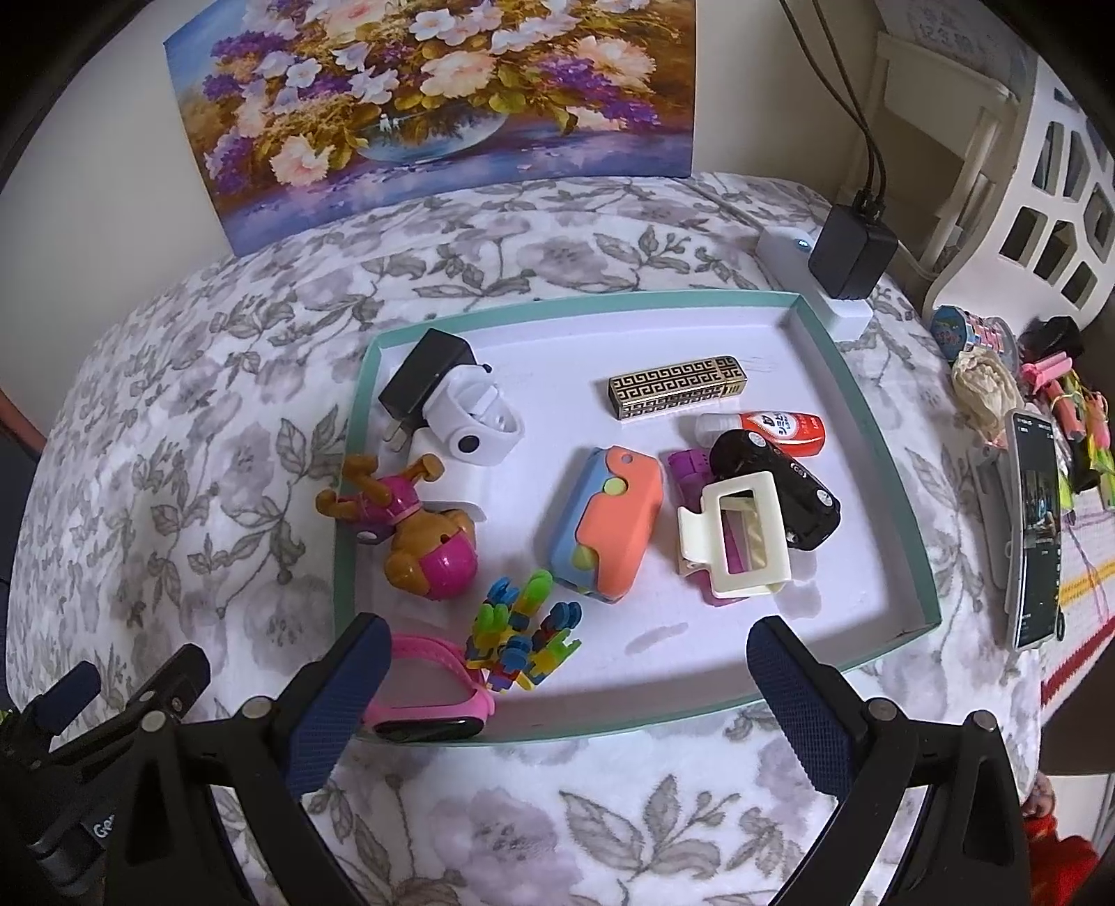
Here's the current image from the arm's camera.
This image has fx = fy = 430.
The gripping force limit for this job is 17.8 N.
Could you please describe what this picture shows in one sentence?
A gripper is held over a shallow teal-rimmed tray of small toys and household items, which sits on a floral cloth in front of a painting of flowers.
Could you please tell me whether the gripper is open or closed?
It is open.
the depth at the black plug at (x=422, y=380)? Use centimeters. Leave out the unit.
20.9
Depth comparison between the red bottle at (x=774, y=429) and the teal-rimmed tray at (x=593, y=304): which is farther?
teal-rimmed tray
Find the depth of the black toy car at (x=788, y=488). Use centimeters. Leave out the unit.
18.4
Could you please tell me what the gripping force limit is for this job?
17.8 N
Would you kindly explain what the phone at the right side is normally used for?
It is normally used for making calls, sending messages and running apps.
